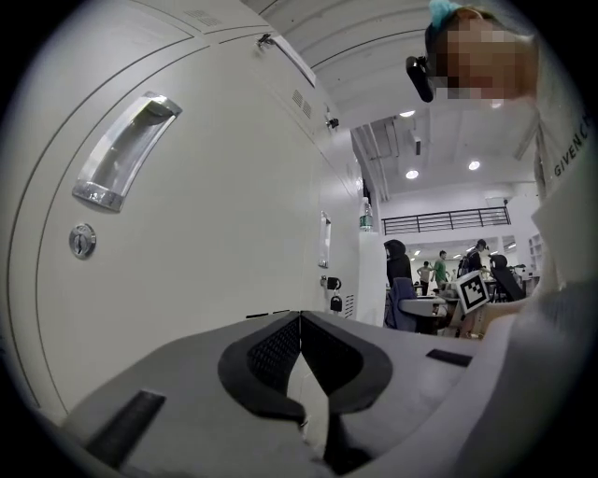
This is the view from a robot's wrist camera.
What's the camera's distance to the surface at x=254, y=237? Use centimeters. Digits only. 14.6
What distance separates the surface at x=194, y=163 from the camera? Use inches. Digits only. 3.8
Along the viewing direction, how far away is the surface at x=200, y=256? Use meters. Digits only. 0.101
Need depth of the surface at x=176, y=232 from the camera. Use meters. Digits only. 0.086
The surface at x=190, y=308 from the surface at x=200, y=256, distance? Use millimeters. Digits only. 43
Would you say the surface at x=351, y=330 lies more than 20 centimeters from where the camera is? no
